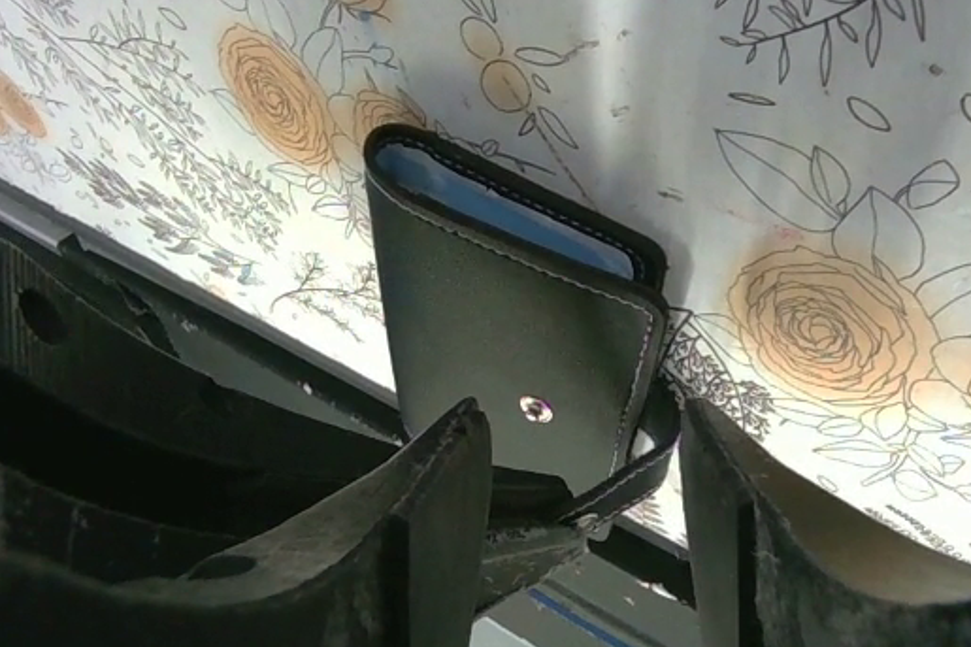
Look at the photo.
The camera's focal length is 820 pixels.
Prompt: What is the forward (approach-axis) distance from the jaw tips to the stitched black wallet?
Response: About 3 centimeters.

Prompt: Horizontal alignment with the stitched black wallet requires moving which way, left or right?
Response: Left.

